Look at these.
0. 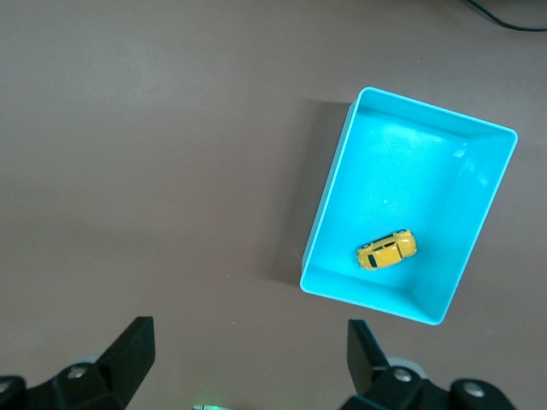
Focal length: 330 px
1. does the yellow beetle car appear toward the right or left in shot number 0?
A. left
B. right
B
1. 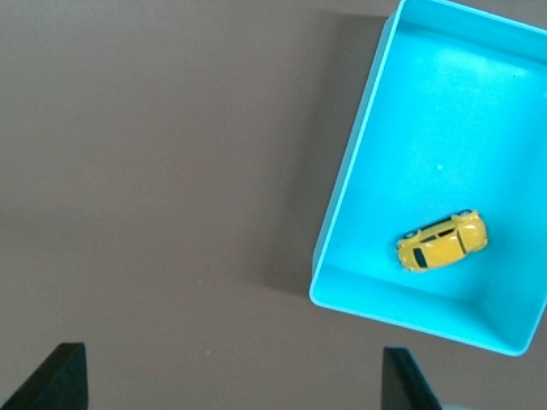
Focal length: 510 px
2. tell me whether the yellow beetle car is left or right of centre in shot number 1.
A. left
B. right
B
